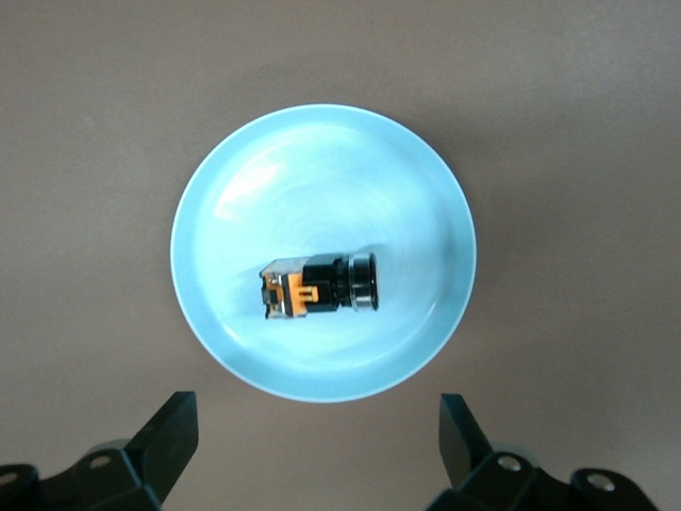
<question>Edge to edge, how wide is the light blue plate at x=311, y=180? (Unit: m) Answer in a sentence.</question>
<answer>The real width of the light blue plate at x=311, y=180 is roughly 0.184 meters.</answer>
<question>Estimate the distance from the camera to the light blue plate at x=311, y=180. (Unit: m) Answer in a sentence.</question>
<answer>The distance from the camera to the light blue plate at x=311, y=180 is 0.254 meters.</answer>
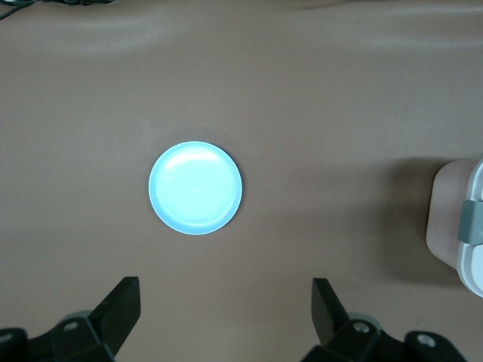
<question>Estimate the distance from the camera to the light blue plate at x=195, y=180. (Unit: m) Answer in a sentence.</question>
<answer>The distance from the camera to the light blue plate at x=195, y=180 is 0.589 meters.</answer>
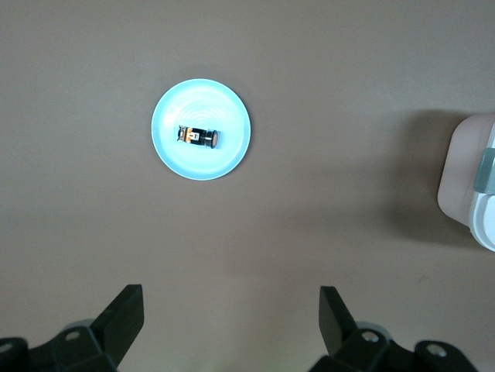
<question>Estimate the distance from the camera to the light blue plate at x=202, y=104. (Unit: m) Answer in a sentence.</question>
<answer>The distance from the camera to the light blue plate at x=202, y=104 is 0.562 meters.</answer>
